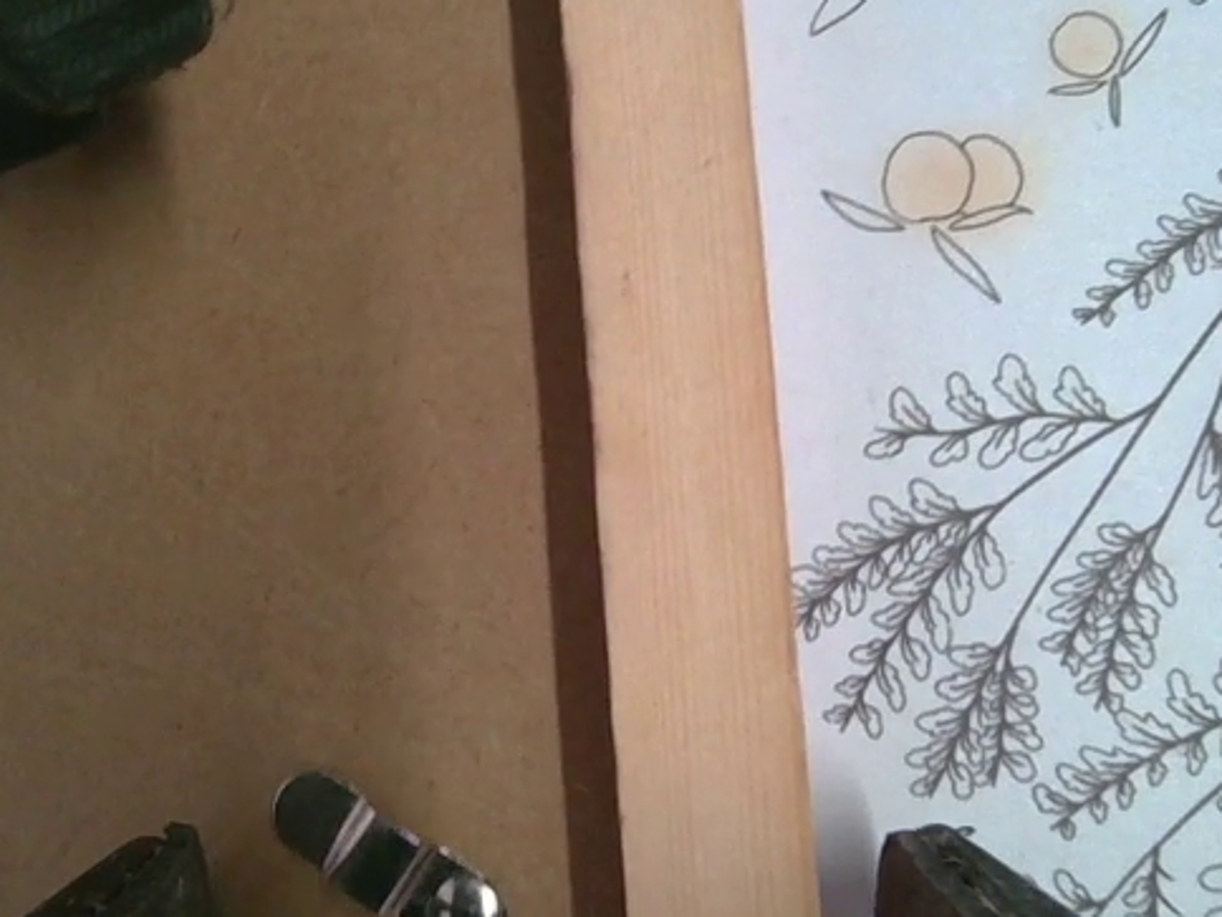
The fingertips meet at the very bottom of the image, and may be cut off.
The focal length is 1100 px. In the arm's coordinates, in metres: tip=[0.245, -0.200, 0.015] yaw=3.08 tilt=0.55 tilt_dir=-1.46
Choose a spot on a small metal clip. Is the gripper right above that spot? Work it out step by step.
Small metal clip: pixel (402, 875)
Going straight down, the gripper lands at: (543, 895)
Error right in the image ≈ -0.012 m
Error up in the image ≈ 0.001 m
Image right, in the arm's axes = (cos(yaw), sin(yaw)) = (cos(3.08), sin(3.08)) = (-0.998, 0.062)
Image up, in the arm's axes = (-sin(yaw), cos(yaw)) = (-0.062, -0.998)
Move = error right × image right + error up × image up = -0.012 × (-0.998, 0.062) + 0.001 × (-0.062, -0.998) = (0.012, -0.002) m
Target = tip + move = (0.245, -0.200) + (0.012, -0.002) = (0.257, -0.202) m
Length of the move = √(0.012² + (-0.002)²) = 0.012 m
Lined up (within 0.02 m)? 0.012 < 0.02, so yes
